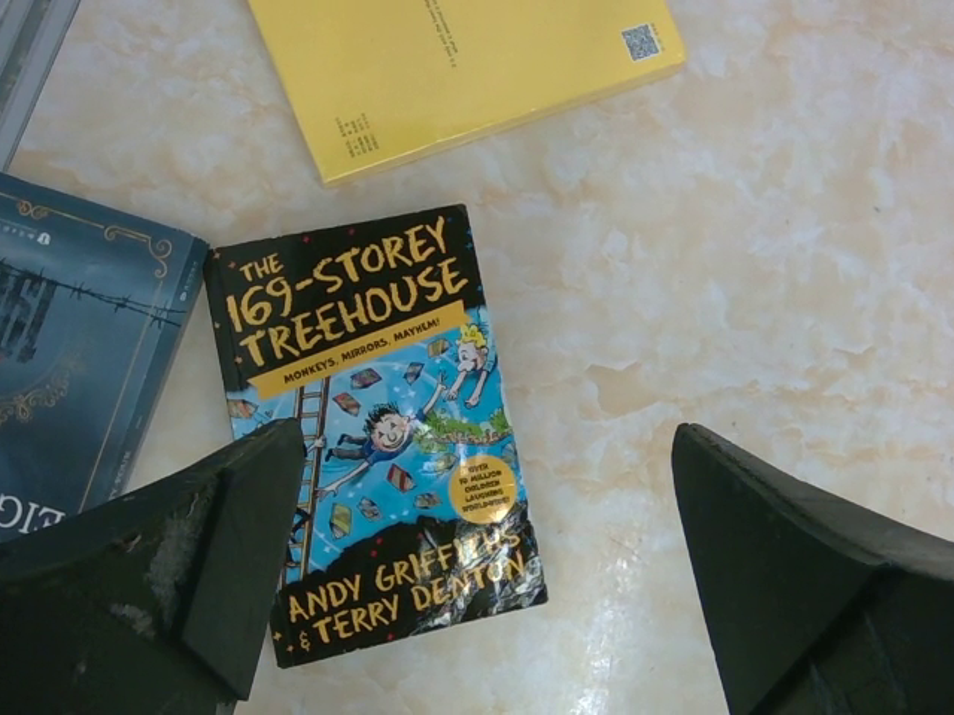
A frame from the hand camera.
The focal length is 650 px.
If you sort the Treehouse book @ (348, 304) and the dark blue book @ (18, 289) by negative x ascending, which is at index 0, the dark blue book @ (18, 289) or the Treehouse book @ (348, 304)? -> the Treehouse book
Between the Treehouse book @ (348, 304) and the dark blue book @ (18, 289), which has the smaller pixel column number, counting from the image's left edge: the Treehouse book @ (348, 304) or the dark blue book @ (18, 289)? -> the dark blue book
